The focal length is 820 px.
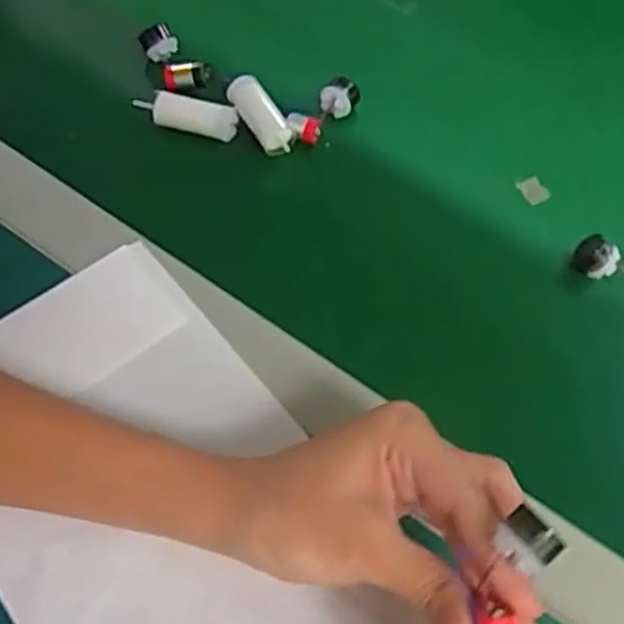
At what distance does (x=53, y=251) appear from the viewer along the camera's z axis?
466 mm

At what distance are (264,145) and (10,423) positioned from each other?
0.23 metres

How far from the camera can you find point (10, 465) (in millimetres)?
358

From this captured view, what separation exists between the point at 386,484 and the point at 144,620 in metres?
0.13

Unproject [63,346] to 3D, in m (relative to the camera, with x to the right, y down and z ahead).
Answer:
(-0.129, 0.018, 0.434)

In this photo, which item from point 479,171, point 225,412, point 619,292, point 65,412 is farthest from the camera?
point 479,171

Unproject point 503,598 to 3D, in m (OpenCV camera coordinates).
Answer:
(0.068, 0.102, 0.289)

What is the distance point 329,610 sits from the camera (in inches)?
14.42

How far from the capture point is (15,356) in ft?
1.42

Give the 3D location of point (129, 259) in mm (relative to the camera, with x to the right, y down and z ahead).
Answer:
(-100, -29, 458)

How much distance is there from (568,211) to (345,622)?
1.354 ft

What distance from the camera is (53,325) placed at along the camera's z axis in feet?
1.44

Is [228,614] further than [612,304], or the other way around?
[612,304]

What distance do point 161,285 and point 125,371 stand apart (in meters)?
0.05

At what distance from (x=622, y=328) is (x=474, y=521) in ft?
0.70

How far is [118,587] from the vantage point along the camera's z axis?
1.232 feet

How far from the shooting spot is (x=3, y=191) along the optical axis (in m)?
0.49

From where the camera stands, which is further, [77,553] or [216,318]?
[216,318]

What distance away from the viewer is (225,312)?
444 mm

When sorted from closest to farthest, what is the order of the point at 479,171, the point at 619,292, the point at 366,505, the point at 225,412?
the point at 366,505 → the point at 225,412 → the point at 619,292 → the point at 479,171

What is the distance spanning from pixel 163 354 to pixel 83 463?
93mm

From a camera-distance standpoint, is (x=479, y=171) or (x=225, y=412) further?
(x=479, y=171)

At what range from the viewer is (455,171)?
0.67 metres
